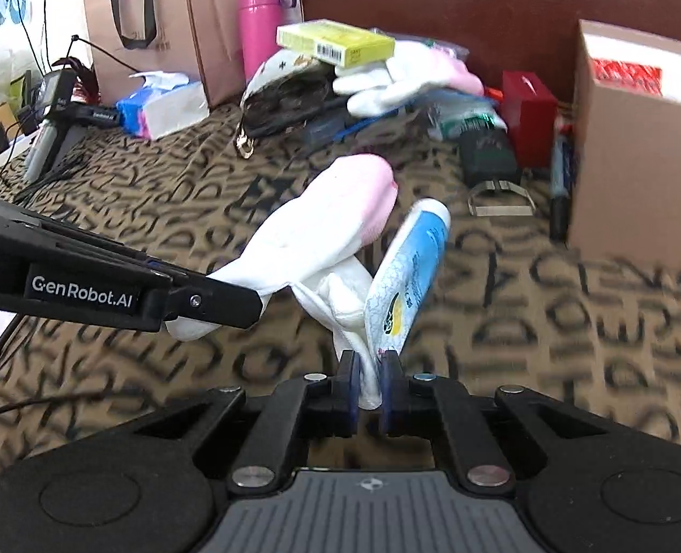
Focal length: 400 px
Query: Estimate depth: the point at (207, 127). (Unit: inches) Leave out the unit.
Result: 19.6
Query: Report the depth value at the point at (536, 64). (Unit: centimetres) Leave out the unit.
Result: 38.2
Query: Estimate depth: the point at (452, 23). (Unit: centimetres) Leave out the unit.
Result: 40.2
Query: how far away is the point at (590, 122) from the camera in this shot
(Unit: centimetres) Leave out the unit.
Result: 17.7
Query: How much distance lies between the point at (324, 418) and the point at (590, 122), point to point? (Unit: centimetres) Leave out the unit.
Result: 20.3
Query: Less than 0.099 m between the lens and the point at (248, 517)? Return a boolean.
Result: True
